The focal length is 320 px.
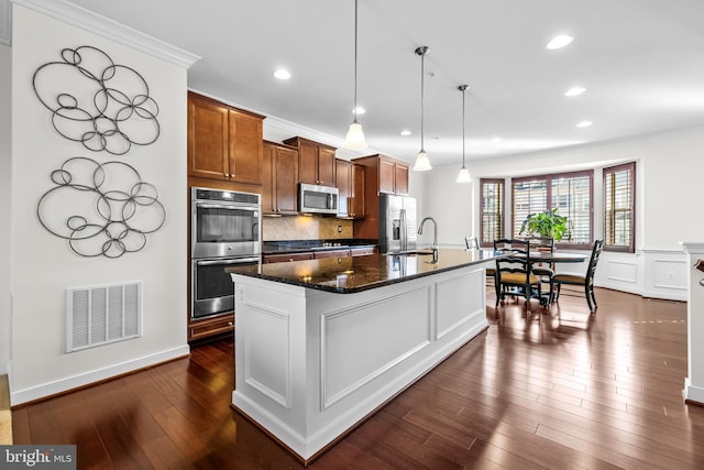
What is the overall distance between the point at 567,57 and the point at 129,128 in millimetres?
3720

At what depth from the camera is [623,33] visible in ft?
8.11

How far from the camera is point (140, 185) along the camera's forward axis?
258 cm

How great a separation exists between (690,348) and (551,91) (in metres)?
2.74

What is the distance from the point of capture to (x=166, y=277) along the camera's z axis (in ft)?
9.02

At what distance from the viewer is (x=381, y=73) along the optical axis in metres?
3.14

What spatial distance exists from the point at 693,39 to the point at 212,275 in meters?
4.54

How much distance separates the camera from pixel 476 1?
2137 millimetres

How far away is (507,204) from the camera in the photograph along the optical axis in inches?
286

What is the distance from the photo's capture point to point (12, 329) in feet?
6.77

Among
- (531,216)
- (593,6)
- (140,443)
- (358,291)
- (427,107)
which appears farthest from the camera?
(531,216)

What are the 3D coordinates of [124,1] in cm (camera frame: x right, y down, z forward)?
(-152, -156, 215)

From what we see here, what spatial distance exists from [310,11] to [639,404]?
3390mm

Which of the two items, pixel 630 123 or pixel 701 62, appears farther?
pixel 630 123

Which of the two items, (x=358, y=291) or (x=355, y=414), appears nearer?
(x=358, y=291)

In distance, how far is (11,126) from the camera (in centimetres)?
222

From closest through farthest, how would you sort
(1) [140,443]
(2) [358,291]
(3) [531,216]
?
(2) [358,291]
(1) [140,443]
(3) [531,216]

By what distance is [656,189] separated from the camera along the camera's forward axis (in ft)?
16.9

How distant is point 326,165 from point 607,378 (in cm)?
399

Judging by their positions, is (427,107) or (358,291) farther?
(427,107)

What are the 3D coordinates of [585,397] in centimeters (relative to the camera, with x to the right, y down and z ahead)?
(155, 108, 214)

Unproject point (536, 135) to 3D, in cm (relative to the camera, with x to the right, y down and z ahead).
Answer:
(300, -161, 525)

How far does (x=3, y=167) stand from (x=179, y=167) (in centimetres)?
116
